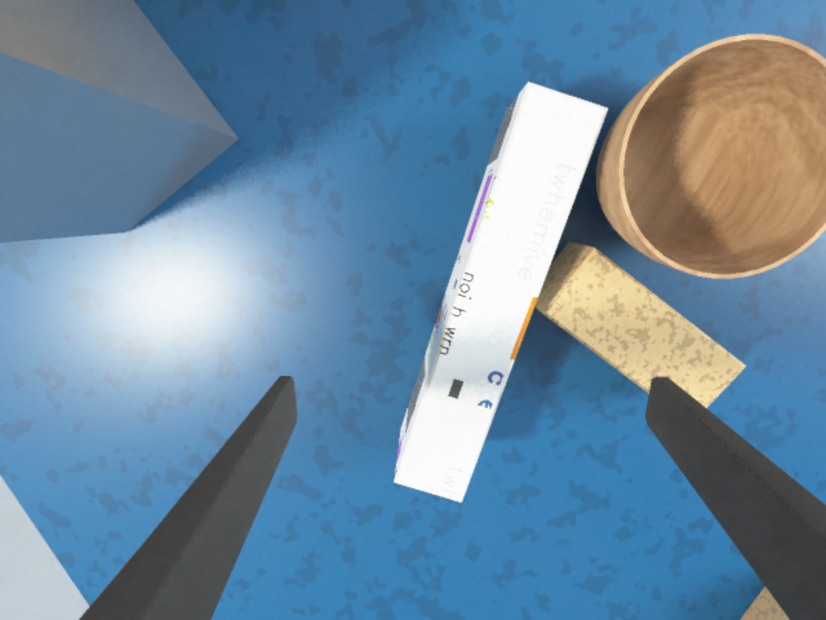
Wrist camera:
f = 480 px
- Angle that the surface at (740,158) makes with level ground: 70 deg
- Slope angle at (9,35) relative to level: 90 deg
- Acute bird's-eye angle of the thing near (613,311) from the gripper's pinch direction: 37 deg
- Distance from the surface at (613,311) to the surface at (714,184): 5.4 centimeters
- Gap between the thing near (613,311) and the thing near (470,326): 0.5 centimeters
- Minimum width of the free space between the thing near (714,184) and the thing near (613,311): 0.6 centimeters
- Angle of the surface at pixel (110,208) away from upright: 0 deg
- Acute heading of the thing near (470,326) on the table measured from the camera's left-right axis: 73 deg
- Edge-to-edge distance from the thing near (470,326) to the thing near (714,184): 0.5 centimeters
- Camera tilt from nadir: 12 deg
